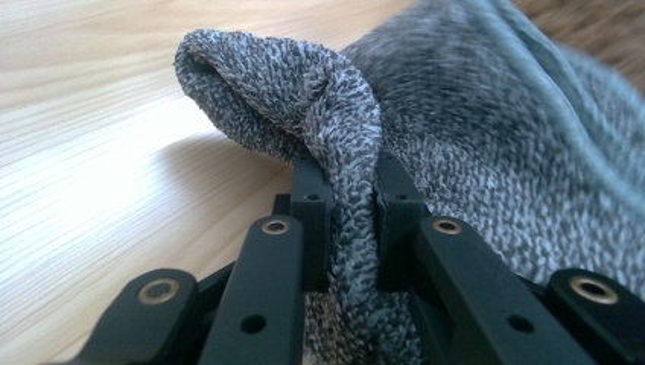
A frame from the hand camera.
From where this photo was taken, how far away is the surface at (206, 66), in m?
0.12
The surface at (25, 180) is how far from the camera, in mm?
125
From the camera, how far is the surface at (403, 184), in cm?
9
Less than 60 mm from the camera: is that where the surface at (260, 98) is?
No.
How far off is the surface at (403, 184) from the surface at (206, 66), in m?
0.08
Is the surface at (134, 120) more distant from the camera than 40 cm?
No.
